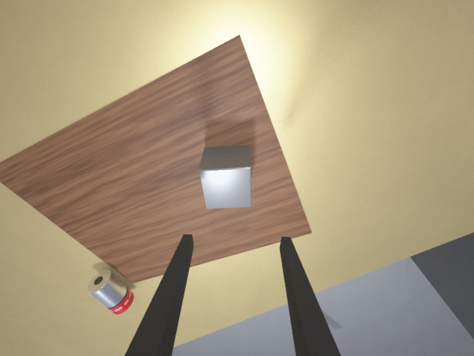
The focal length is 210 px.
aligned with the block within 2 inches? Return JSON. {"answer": true}
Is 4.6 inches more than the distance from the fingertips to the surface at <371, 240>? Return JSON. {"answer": false}
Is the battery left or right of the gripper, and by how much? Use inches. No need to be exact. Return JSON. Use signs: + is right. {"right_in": -7}
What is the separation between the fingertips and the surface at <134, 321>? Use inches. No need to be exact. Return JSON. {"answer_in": 15}
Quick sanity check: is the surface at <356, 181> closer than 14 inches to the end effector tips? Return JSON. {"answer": true}
